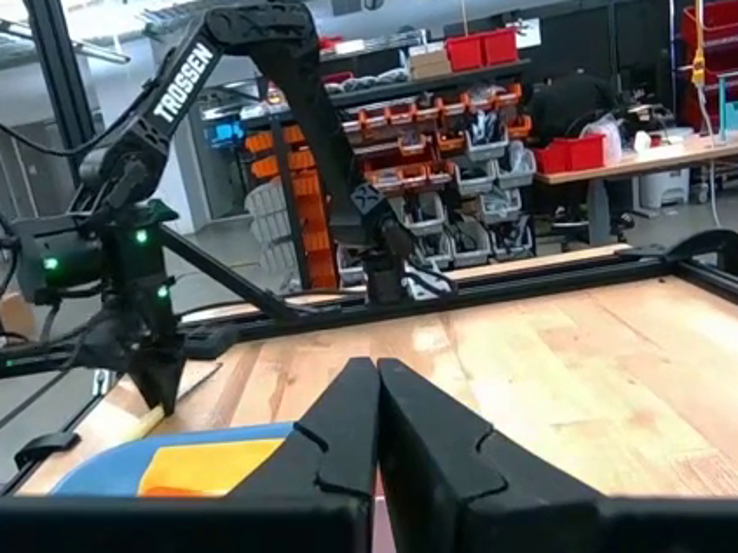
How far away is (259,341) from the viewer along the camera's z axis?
76.2cm

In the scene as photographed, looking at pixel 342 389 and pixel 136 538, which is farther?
pixel 342 389

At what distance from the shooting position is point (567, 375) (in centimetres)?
54.3

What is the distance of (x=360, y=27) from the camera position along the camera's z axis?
473.1 centimetres

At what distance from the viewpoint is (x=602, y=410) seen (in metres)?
0.476

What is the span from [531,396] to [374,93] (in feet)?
6.866

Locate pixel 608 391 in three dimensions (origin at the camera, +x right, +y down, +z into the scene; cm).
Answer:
(20.5, 10.0, 50.5)

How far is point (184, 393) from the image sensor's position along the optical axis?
62.4 cm

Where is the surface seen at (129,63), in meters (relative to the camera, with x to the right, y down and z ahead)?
(-2.057, -1.830, 4.671)

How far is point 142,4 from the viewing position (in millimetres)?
4520

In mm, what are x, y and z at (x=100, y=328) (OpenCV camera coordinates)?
(-248, 48, 498)

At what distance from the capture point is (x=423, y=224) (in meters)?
2.540

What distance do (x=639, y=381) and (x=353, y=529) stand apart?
1.775 feet

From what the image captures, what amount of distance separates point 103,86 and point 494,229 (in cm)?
379.9

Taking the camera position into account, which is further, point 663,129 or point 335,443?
point 663,129

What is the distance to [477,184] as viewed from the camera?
2.430 m

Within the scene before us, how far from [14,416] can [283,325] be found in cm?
261.8

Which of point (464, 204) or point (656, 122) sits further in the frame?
point (656, 122)

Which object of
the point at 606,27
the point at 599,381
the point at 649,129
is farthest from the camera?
the point at 606,27

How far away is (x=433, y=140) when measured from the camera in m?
2.469

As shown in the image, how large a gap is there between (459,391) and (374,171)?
208.8cm

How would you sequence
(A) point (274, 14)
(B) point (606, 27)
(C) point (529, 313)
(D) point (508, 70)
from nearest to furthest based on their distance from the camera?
(A) point (274, 14)
(C) point (529, 313)
(D) point (508, 70)
(B) point (606, 27)

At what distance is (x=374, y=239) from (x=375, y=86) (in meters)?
1.835
